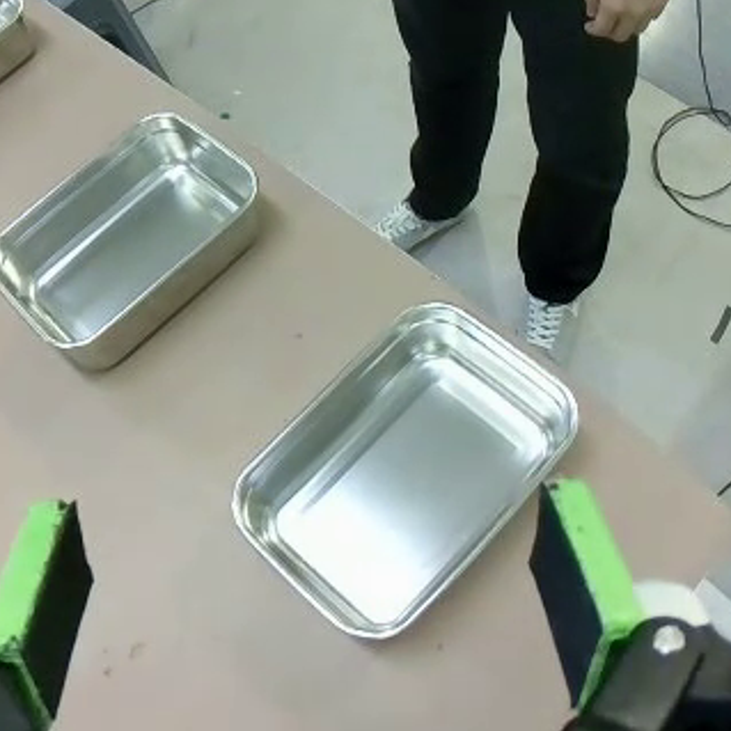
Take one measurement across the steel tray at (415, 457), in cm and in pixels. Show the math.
True size ≈ 19.1 cm
Edges: (291, 582), (520, 354)
Size in the image = sqrt((520 - 291)^2 + (582 - 354)^2) = 323 px
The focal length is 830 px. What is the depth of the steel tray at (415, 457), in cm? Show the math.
Depth = focal length * true size / size in the image = 830 * 19.1 / 323 = 49.1 cm
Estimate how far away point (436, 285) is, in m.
0.560
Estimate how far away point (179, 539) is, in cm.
50.1
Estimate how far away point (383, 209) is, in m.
1.714
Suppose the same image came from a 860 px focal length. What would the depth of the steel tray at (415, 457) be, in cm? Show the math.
Depth = focal length * true size / size in the image = 860 * 19.1 / 323 = 50.9 cm
